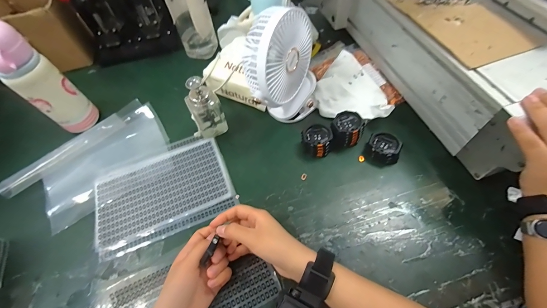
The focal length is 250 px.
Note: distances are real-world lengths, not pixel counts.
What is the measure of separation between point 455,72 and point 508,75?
6.2 cm

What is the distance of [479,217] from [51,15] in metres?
0.921

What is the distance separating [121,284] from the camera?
0.366 metres

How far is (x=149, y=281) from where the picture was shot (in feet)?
1.204

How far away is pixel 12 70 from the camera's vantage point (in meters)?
0.390

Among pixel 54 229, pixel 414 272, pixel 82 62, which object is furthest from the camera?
pixel 82 62

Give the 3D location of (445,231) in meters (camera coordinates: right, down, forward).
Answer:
(0.258, 0.117, 0.377)

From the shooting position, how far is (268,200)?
1.401 ft

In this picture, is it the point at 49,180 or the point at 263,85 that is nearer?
the point at 263,85

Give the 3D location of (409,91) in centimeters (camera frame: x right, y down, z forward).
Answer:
(25.8, -11.9, 47.6)

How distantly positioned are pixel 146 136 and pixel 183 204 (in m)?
0.183

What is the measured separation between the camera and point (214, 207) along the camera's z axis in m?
0.421

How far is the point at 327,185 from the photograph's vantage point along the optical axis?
43.2 centimetres

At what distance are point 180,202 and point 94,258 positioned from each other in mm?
149

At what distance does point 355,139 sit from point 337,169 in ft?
0.219

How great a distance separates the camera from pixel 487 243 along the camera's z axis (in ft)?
1.194

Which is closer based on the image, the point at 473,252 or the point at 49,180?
the point at 473,252

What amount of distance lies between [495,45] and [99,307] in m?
0.684

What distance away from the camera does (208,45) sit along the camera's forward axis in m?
0.641

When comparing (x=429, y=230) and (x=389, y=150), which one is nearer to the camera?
(x=429, y=230)

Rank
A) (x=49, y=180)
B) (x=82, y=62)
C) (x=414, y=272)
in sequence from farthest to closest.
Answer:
(x=82, y=62)
(x=49, y=180)
(x=414, y=272)

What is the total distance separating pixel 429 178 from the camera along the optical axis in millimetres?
427

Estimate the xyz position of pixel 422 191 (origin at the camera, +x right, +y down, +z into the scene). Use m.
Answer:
(0.247, 0.062, 0.416)
